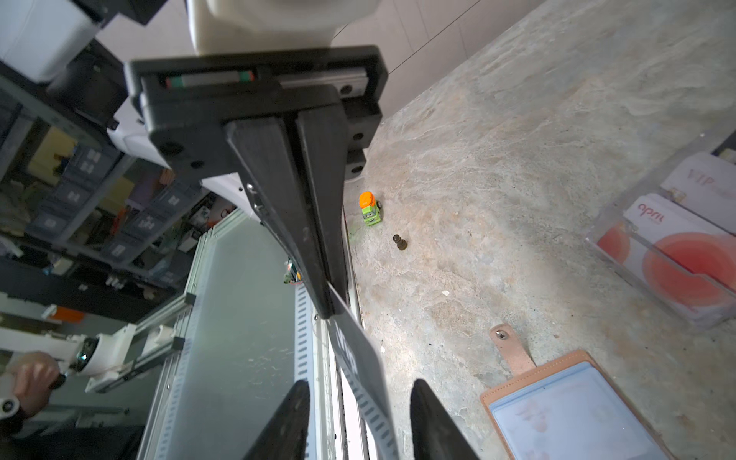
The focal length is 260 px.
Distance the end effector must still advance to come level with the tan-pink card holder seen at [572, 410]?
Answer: 0.082 metres
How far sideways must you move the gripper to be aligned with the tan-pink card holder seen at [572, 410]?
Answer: right by 0.190 metres
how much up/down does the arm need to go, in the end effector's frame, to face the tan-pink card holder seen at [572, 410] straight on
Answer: down by 0.136 metres
